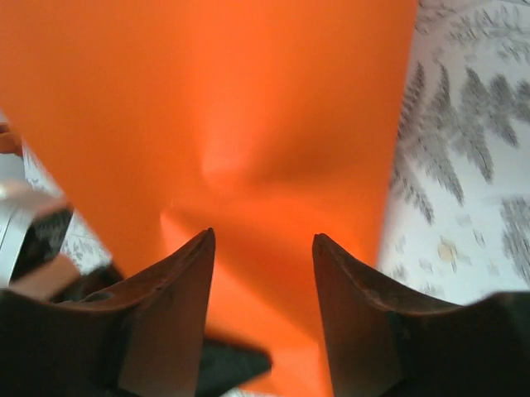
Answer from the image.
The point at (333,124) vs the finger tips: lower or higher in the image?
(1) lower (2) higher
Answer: (2)
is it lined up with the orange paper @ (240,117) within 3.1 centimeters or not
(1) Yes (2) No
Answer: (1)
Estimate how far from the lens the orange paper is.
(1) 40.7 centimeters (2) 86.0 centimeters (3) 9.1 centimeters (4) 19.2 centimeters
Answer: (4)
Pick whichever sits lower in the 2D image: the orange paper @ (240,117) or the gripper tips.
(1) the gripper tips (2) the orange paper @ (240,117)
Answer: (1)
